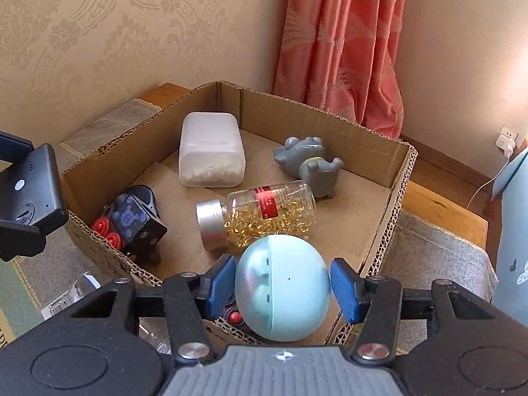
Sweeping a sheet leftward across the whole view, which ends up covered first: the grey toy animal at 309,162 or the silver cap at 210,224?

the grey toy animal

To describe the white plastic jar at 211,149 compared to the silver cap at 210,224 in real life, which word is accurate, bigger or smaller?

bigger

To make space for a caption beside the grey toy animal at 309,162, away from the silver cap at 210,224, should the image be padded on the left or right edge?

right

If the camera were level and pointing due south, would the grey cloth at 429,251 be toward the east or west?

west

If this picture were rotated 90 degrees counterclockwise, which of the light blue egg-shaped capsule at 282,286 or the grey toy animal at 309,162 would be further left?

the grey toy animal

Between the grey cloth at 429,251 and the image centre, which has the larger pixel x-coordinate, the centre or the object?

the object

